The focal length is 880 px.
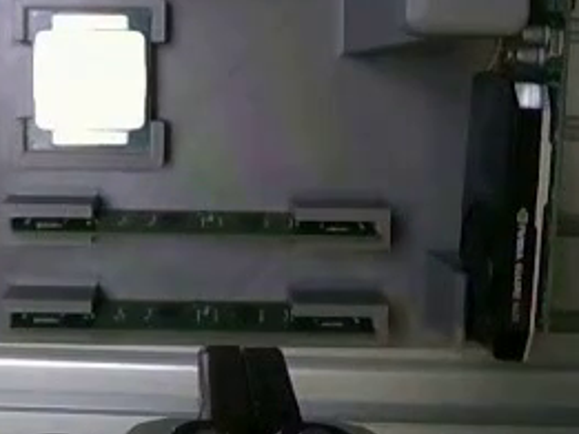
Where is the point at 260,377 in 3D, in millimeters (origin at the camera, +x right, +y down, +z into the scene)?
(-5, 26, 144)

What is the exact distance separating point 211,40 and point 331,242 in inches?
3.50

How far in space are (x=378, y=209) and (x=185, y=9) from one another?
10.5cm

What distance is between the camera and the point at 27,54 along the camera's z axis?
325mm

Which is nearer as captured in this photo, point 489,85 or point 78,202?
point 489,85

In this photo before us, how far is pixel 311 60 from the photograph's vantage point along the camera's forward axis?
0.34 meters

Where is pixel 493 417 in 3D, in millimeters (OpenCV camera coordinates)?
(81, 80, 377)

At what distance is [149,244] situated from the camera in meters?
0.34

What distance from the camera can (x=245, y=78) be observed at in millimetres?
336

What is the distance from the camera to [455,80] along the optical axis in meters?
0.34

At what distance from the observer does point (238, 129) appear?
33.8 centimetres

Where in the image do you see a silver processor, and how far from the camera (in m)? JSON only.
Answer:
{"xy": [94, 76], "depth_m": 0.317}

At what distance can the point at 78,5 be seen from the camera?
1.029 feet

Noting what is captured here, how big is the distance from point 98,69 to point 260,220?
0.09 metres

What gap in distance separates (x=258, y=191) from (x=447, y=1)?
0.499 ft

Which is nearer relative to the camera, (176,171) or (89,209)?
(89,209)

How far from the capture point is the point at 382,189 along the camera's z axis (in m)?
0.35

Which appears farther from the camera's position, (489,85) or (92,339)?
(92,339)

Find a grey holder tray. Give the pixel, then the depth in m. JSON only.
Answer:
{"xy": [220, 94], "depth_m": 0.335}
